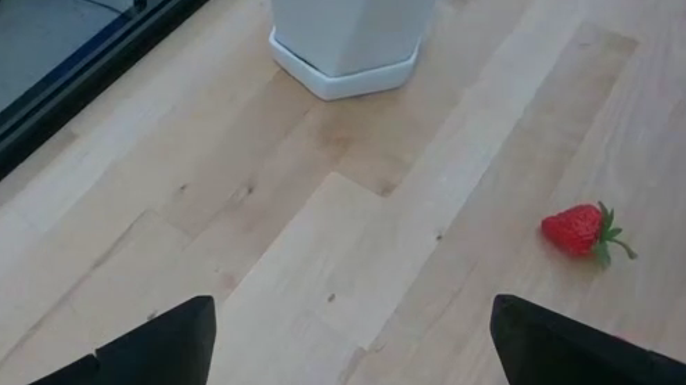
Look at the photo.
Left or right: which way does the small strawberry seen at (x=579, y=230) travel to reach the white hexagonal pot seen at (x=348, y=29) in this shot?
A) left
B) right
Answer:
A)
To avoid the white hexagonal pot seen at (x=348, y=29), does the gripper need to move down or up in the image?
A) down
B) up
Answer:
A)
Against the white hexagonal pot seen at (x=348, y=29), is the small strawberry seen at (x=579, y=230) down or up in the picture?
A) down
B) up
Answer:
A)
